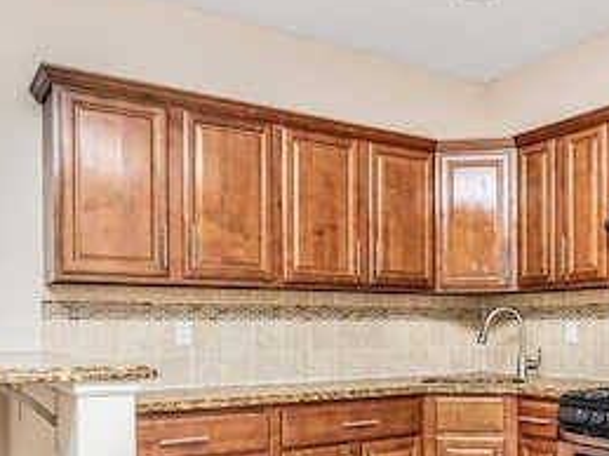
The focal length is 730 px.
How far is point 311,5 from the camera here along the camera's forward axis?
11.9ft

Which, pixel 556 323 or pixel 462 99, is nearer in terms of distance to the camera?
pixel 556 323

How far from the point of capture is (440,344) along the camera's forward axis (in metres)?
4.21

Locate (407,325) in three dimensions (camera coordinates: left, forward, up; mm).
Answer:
(-608, 4140, -570)

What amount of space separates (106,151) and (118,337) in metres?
0.82

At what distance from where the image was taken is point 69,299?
10.8ft

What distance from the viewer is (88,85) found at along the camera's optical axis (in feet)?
10.3

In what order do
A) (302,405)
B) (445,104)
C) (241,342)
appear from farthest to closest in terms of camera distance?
(445,104)
(241,342)
(302,405)

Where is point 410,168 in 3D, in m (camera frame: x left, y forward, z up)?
(-0.58, 3.89, 0.31)

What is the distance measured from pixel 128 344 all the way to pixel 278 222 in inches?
34.4

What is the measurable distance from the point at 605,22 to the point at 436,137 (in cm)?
116

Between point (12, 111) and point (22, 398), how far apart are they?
1575mm

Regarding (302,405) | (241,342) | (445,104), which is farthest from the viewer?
(445,104)

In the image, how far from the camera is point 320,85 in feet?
13.4

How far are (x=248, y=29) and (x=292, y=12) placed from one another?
0.28 metres

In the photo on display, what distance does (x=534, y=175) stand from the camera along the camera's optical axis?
375 cm

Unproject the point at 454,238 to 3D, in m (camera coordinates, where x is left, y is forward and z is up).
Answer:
(-0.82, 3.89, -0.06)

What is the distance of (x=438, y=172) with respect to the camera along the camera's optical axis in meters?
3.95

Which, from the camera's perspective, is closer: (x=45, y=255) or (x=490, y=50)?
(x=45, y=255)

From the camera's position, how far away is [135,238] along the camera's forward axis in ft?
10.3

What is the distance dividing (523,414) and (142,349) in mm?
1792

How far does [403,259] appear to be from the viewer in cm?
380

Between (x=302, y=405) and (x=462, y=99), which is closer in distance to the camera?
(x=302, y=405)
